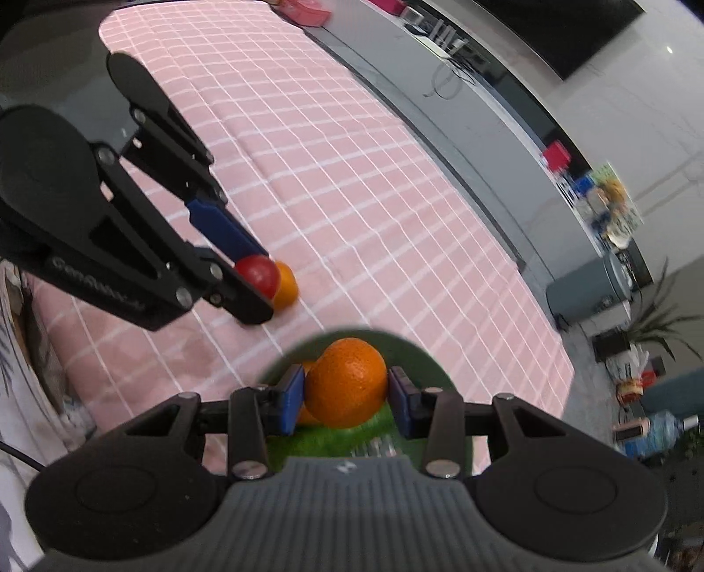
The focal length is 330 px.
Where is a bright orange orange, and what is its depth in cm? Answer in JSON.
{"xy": [346, 381], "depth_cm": 13.7}
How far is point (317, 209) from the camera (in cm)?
36.4
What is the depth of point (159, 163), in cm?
12.0
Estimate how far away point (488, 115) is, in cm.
124.5
